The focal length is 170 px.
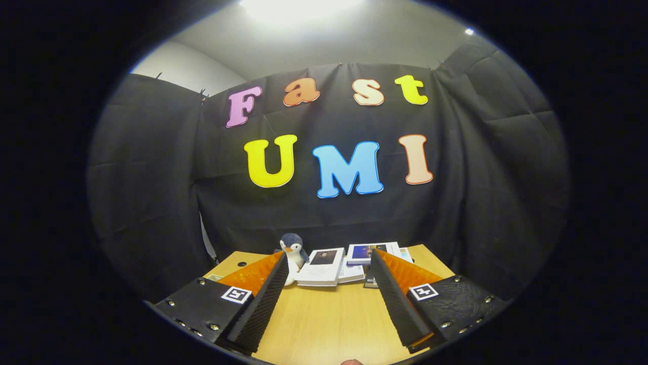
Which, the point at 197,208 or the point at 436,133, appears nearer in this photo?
the point at 436,133

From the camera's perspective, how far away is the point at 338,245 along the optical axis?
2.896 ft

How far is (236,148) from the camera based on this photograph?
85.9 cm

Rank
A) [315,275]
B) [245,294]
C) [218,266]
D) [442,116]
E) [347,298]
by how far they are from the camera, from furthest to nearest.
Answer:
[442,116], [218,266], [315,275], [347,298], [245,294]

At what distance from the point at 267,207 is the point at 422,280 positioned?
90.2 centimetres

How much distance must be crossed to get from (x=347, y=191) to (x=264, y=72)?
238.5 cm

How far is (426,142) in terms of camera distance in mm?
780

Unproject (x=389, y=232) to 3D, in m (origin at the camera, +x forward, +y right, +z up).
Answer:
(0.852, 0.336, -0.275)

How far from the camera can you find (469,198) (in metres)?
0.68

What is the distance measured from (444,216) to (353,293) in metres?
0.69

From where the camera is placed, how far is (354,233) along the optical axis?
87.0 centimetres

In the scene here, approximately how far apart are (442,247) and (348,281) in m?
0.68

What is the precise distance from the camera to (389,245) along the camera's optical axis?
65.3cm

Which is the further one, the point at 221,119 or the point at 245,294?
the point at 221,119

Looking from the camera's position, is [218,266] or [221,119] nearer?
[218,266]

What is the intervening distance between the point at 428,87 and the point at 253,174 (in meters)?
1.27

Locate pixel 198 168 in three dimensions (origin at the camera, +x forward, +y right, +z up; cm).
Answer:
(86.9, -88.1, 16.4)

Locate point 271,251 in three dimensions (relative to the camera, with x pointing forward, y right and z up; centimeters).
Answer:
(90.7, -34.7, -43.3)

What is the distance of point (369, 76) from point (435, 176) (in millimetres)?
800

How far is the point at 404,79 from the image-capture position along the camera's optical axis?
0.76 metres

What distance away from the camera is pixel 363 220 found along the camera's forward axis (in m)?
0.86

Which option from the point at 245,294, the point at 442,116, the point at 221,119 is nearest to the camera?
the point at 245,294

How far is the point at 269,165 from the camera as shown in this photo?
86.7cm
